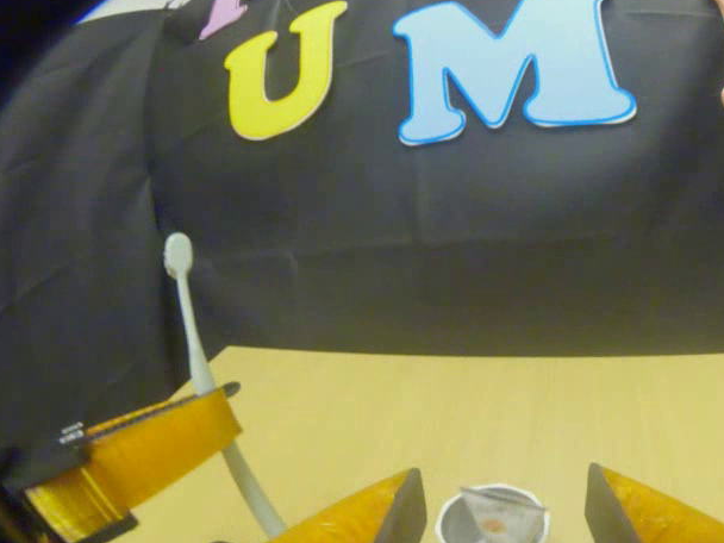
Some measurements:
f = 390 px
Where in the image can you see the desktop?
(579, 412)
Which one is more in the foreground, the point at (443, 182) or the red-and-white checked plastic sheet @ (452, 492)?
I don't see any red-and-white checked plastic sheet in this image.
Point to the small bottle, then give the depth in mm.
I can't see the small bottle here.
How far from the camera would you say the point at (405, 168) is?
584 mm
